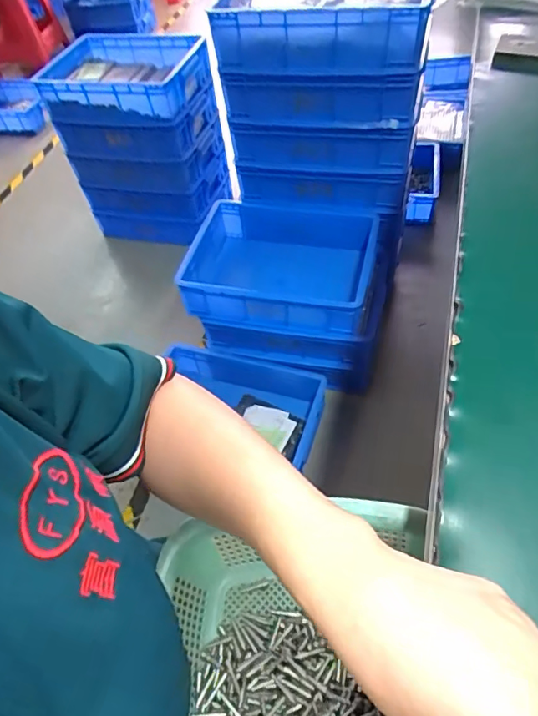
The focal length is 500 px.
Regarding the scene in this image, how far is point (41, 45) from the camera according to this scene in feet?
7.517

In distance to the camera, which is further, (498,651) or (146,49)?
(146,49)

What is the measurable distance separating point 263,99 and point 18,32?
1.973 m

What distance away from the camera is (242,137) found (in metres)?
1.105

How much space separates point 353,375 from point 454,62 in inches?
62.18

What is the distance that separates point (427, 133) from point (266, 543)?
180.6 cm

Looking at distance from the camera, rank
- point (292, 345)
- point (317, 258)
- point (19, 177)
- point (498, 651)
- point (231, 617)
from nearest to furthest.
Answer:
point (498, 651), point (231, 617), point (292, 345), point (317, 258), point (19, 177)

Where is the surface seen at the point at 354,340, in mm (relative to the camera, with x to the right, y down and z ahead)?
(185, -37, 1081)

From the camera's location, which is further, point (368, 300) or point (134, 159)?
point (134, 159)

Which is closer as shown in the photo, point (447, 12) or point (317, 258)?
point (317, 258)

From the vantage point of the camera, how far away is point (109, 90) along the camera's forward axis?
4.197 feet

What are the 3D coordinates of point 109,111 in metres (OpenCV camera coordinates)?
(-0.425, -0.660, 1.337)

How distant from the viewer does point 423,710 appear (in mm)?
195

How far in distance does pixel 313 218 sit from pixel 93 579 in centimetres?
110.5

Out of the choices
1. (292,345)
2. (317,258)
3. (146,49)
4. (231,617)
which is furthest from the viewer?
(146,49)

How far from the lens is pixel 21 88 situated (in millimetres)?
2228

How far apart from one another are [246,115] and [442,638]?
1084 millimetres

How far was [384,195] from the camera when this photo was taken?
1130 mm

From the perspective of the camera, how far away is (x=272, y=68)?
38.39 inches

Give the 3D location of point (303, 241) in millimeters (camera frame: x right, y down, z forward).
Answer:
(88, -294, 1263)

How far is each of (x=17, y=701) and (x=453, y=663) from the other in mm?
163

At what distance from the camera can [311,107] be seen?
102.2cm

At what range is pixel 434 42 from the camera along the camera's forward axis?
85.07 inches
